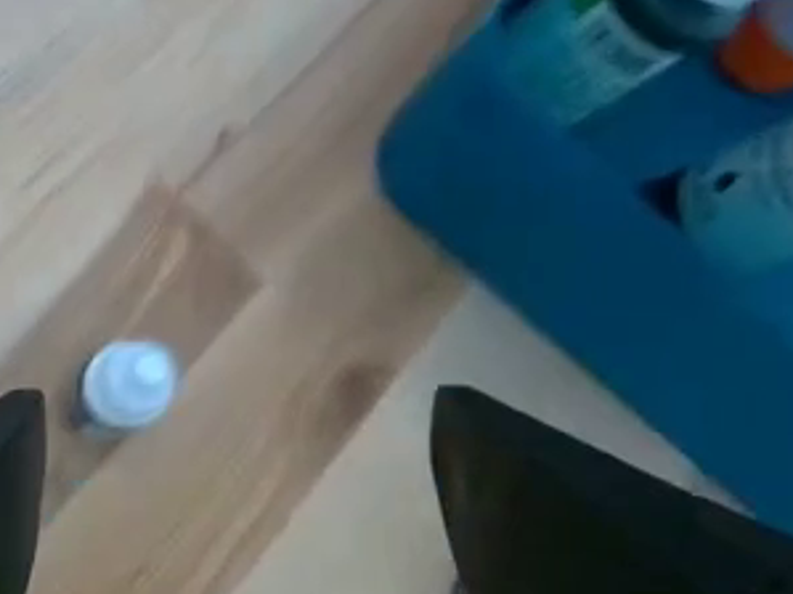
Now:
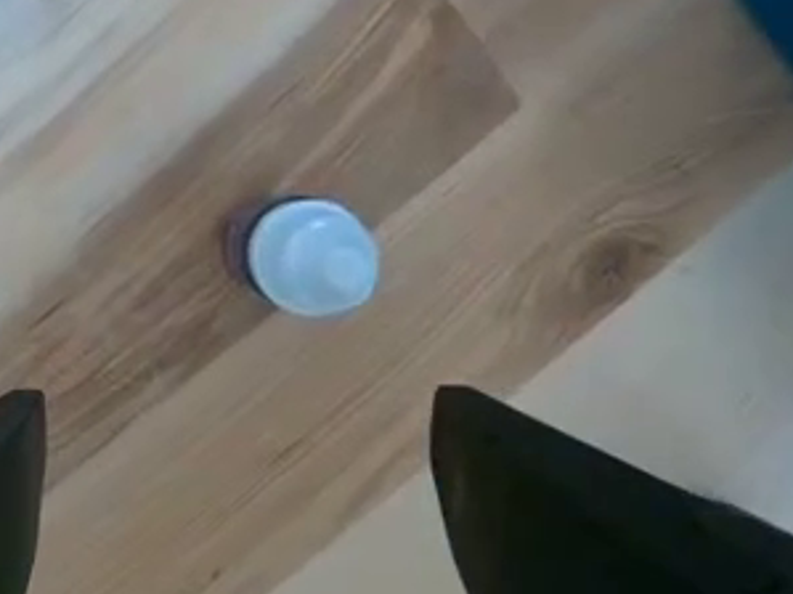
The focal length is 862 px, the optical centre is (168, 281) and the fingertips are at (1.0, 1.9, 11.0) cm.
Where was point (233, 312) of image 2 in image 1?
[77, 461]
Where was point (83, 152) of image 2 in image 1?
out of view
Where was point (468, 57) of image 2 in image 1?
[221, 252]
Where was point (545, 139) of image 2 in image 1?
[286, 305]
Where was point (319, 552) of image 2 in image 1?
out of view
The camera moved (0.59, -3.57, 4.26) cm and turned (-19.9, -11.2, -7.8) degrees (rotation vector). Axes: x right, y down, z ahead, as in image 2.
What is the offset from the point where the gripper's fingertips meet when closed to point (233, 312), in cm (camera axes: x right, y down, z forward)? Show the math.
Match in image 1: (77, 461)
Lens distortion: small
With the camera's turn undone = (77, 461) rotated by (19.9, 11.2, 7.8) degrees = (244, 156)
Parallax in y = 156 - 312 = -156 px
Pixels from centre = 156 - 281 = -125 px
Depth = (focal length * move down - pixels from centre * move ahead) / parallax = (862 * (-3.57) - (-125) * 4.26) / (-156) = (-3077.34 - (-532.5)) / (-156) = -2544.84 / (-156) = 16.3 cm
Right of the camera = (x - centre x) * depth / focal length = (233 - 168) * 16.3 / 862 = 1.2 cm
Down from the camera = (y - centre y) * depth / focal length = (312 - 281) * 16.3 / 862 = 0.6 cm
From the fingertips = (right, down, depth) - fingertips = (1.2, 0.6, 16.3) - (1.0, 1.9, 11.0) = (0.2, -1.3, 5.3) cm
Between the fingers? no
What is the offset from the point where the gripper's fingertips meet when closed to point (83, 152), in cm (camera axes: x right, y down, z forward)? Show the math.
Match in image 1: out of view, so can't triangulate
Depth: about 15.8 cm
Right of the camera = (x - centre x) * depth / focal length = (83 - 168) * 15.8 / 862 = -1.6 cm
Down from the camera = (y - centre y) * depth / focal length = (152 - 281) * 15.8 / 862 = -2.4 cm
From the fingertips = (right, down, depth) - fingertips = (-1.6, -2.4, 15.8) - (1.0, 1.9, 11.0) = (-2.6, -4.3, 4.8) cm
Between the fingers? no
